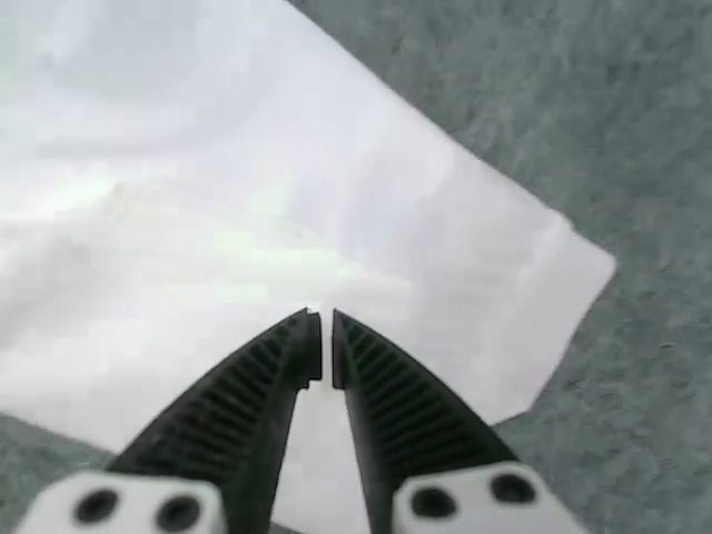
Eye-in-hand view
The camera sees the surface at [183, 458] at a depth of 8.3 cm.
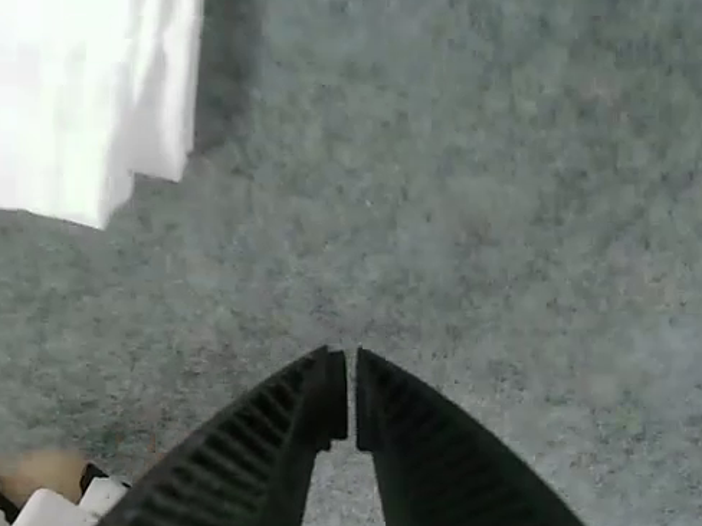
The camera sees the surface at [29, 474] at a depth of 23.8 cm.
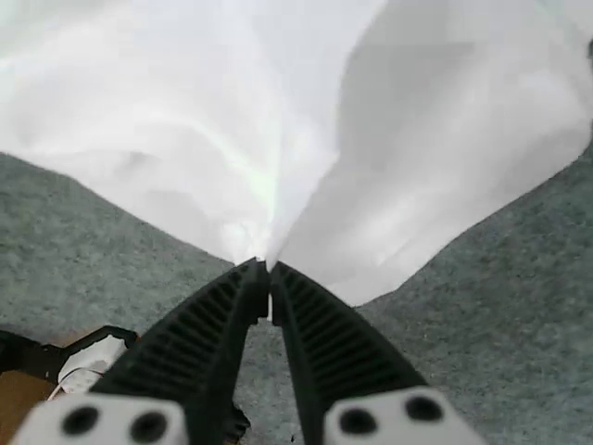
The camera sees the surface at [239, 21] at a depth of 14.4 cm.
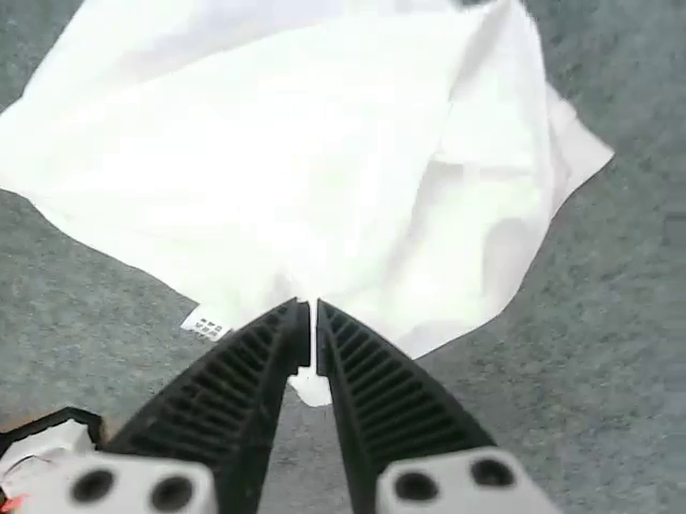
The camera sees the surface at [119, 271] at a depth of 21.6 cm.
